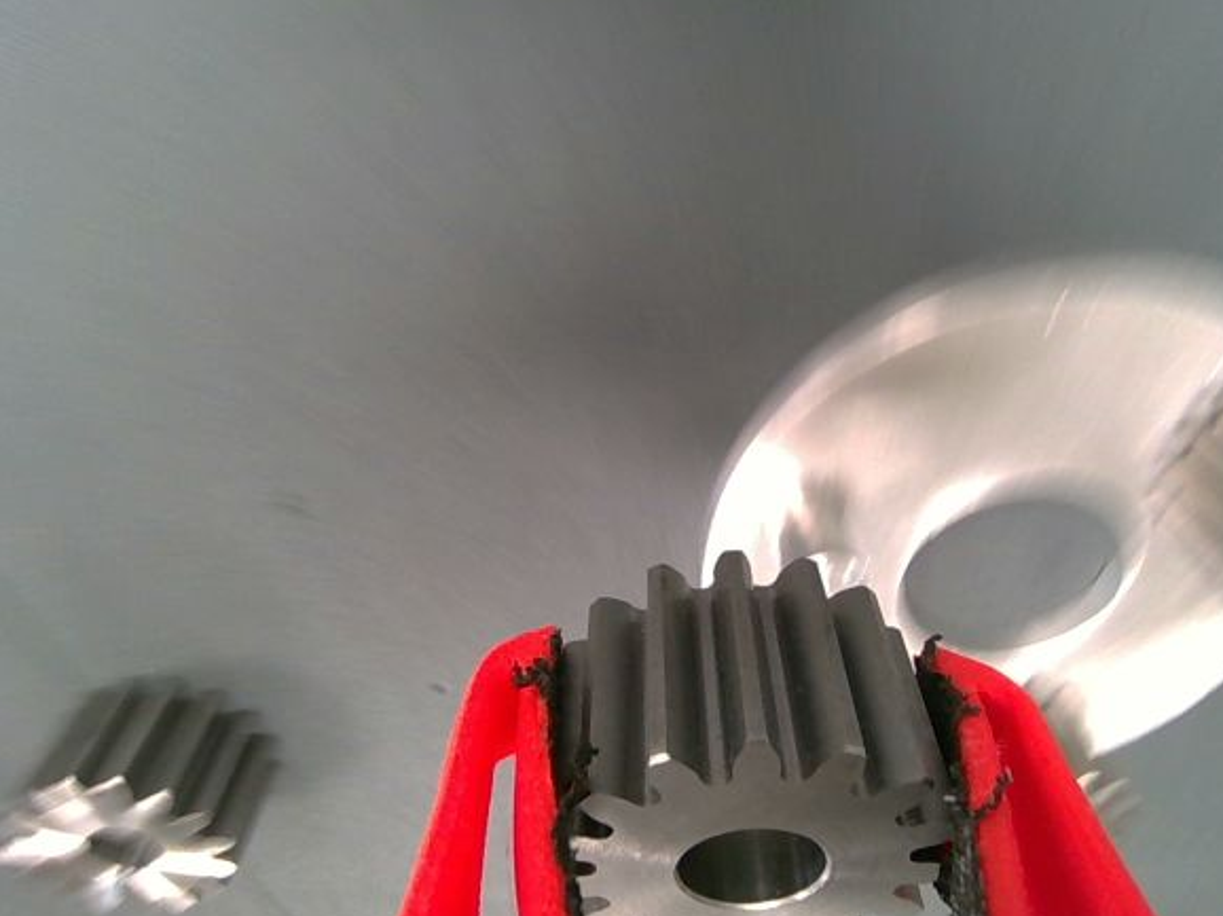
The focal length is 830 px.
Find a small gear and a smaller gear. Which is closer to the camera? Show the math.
Small gear: at (747, 735), depth ≈ 7.2 cm
Smaller gear: at (140, 804), depth ≈ 17.9 cm
Comparison: 7.2 < 17.9
Closer to the camera: small gear
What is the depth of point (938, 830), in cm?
7.9
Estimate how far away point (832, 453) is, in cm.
16.2
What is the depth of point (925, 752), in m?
0.077
